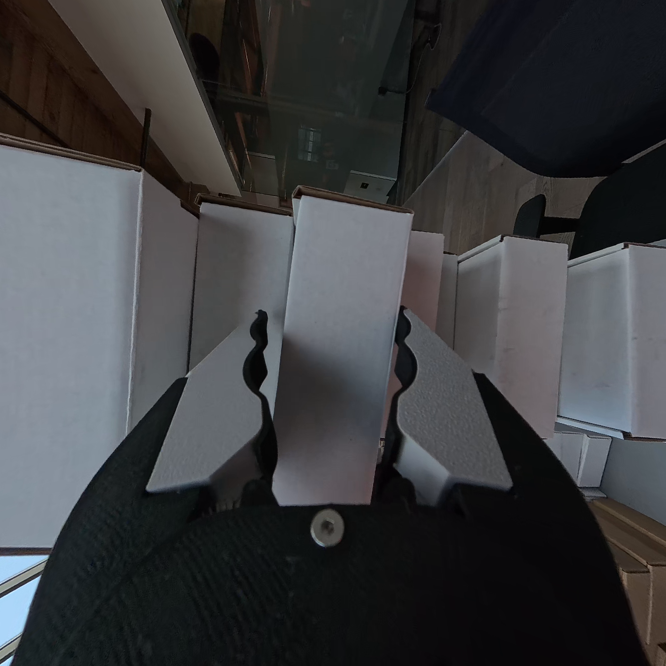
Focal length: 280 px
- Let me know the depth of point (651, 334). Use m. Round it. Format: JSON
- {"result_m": 0.2}
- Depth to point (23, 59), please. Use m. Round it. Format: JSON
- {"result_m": 1.9}
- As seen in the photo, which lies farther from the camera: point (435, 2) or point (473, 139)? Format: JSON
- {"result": "point (435, 2)"}
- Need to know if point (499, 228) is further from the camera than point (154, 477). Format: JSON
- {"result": true}
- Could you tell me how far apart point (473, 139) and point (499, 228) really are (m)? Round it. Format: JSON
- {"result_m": 1.1}
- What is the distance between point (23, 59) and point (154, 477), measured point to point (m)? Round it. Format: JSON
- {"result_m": 3.4}
